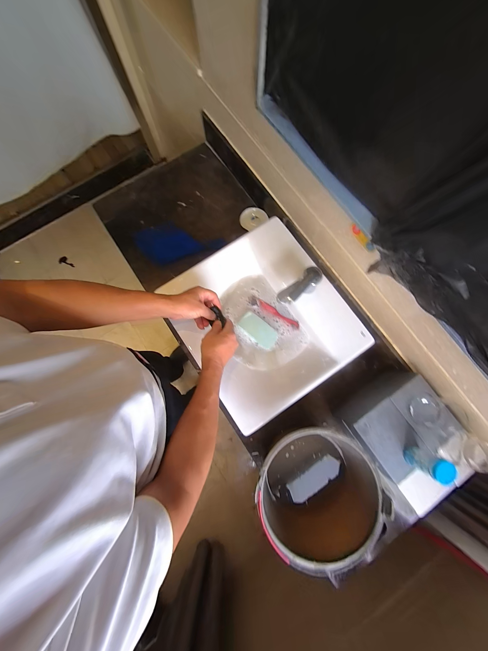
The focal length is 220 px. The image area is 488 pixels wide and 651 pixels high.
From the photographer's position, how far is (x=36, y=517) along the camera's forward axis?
15.9cm

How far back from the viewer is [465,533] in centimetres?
58.6

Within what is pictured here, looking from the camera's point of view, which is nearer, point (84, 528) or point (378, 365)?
point (84, 528)

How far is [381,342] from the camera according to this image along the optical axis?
0.64 m

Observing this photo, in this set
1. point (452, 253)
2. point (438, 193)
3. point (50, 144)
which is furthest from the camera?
point (50, 144)

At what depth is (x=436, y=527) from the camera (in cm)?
63.2

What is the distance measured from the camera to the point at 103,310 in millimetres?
417

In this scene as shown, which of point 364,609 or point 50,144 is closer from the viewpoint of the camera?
point 364,609

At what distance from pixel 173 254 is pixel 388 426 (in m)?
0.81

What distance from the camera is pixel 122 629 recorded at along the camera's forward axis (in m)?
0.19

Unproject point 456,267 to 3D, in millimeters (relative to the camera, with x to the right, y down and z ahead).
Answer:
(342, -93, 355)

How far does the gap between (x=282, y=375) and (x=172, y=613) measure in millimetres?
1428

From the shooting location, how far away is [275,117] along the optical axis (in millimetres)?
464

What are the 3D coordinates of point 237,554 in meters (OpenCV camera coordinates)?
(-0.033, 1.130, 1.089)

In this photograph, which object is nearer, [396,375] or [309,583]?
[396,375]

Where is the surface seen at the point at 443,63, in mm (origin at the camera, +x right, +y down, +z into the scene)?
(298, -390, 329)

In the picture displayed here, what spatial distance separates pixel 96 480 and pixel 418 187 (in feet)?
1.78

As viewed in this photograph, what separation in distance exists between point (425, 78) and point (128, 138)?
6.100 feet

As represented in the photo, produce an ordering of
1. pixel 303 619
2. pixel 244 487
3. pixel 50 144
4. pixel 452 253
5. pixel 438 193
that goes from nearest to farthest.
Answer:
pixel 438 193 < pixel 452 253 < pixel 303 619 < pixel 50 144 < pixel 244 487

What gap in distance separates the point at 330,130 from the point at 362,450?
0.66 metres

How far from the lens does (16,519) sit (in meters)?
0.15

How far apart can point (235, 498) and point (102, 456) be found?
51.82 inches

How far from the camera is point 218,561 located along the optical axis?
112.4cm
